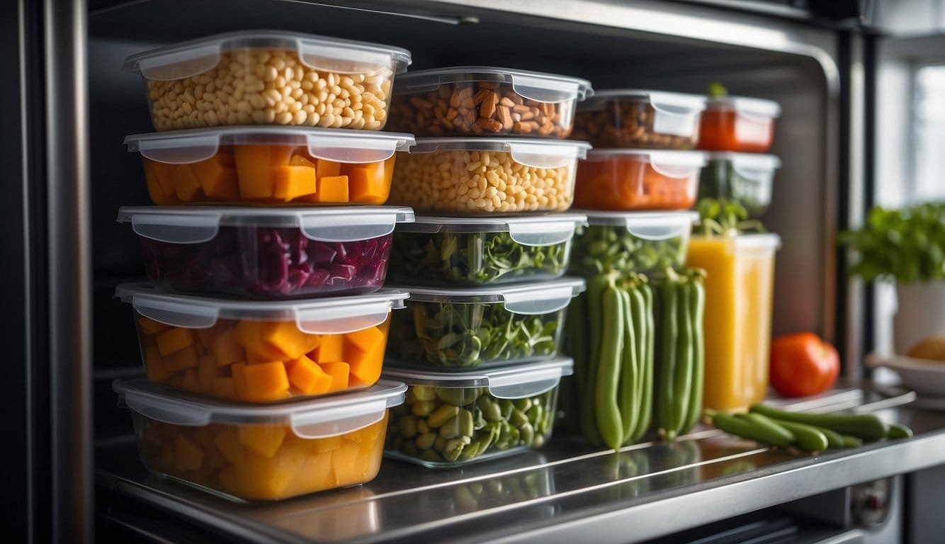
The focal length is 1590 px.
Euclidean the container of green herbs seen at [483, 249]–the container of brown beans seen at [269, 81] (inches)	8.0
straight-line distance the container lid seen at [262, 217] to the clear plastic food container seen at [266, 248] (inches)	0.8
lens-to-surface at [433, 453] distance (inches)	42.7
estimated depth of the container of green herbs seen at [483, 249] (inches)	42.8
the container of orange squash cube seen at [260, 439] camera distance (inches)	38.4
